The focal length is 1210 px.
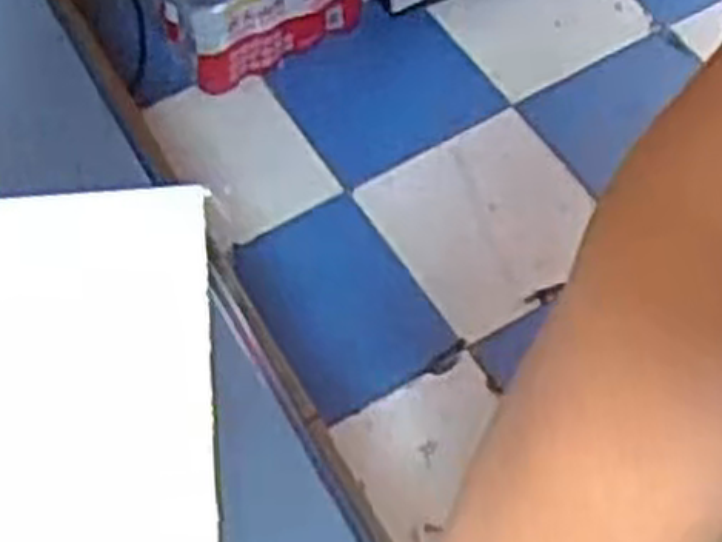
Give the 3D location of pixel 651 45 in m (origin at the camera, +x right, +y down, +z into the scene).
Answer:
(0.371, -0.291, 1.588)

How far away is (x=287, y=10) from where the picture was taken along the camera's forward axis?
1.514 meters

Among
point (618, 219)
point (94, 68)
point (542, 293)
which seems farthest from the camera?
point (542, 293)

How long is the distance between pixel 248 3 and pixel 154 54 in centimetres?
14.9

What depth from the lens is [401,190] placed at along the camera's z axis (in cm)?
149.9

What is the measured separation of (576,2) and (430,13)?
0.628 ft

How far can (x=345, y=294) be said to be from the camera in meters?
1.416

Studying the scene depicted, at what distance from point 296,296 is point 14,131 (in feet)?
2.516

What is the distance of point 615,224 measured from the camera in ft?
1.060

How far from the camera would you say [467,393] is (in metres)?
1.381

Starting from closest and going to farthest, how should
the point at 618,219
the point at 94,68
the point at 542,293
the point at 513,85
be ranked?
the point at 618,219 → the point at 94,68 → the point at 542,293 → the point at 513,85

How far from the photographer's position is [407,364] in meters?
1.383

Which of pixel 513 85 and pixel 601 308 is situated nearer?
pixel 601 308

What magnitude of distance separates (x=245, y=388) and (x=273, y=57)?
106.0 cm

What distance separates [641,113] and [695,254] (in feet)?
4.303

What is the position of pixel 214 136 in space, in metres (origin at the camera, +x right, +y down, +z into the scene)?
(-0.182, -0.168, 1.496)

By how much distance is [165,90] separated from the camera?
5.096 ft

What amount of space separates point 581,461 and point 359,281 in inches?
43.01

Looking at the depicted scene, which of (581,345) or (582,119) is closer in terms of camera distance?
(581,345)

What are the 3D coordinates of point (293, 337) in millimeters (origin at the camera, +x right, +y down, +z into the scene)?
(-77, 75, 1384)

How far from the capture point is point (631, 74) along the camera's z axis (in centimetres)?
158.2

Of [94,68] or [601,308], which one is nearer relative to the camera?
[601,308]

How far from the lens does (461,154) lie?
5.094ft
